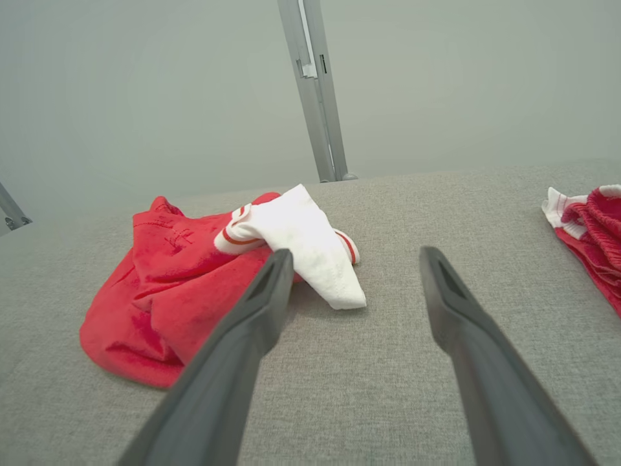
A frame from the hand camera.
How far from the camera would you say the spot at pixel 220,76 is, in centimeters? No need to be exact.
About 59 cm.
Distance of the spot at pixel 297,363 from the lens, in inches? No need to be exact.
About 8 in.
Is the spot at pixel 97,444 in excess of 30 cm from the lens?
No.
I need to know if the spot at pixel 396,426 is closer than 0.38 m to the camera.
Yes.
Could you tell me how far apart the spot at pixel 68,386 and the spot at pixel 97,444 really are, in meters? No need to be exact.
About 0.06 m.
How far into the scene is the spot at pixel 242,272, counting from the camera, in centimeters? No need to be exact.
About 22 cm.
